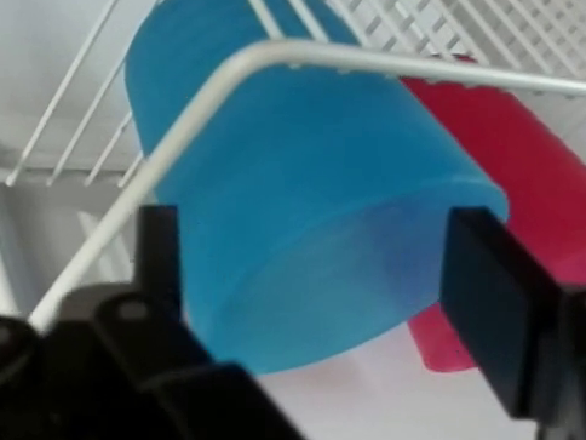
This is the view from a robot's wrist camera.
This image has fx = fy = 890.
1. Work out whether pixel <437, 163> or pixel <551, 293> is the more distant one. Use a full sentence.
Between pixel <437, 163> and pixel <551, 293>, the greater distance from the camera belongs to pixel <437, 163>.
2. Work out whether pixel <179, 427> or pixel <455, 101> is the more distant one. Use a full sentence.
Between pixel <179, 427> and pixel <455, 101>, the greater distance from the camera belongs to pixel <455, 101>.
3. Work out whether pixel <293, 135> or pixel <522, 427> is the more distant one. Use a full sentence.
Between pixel <293, 135> and pixel <522, 427>, the greater distance from the camera belongs to pixel <522, 427>.
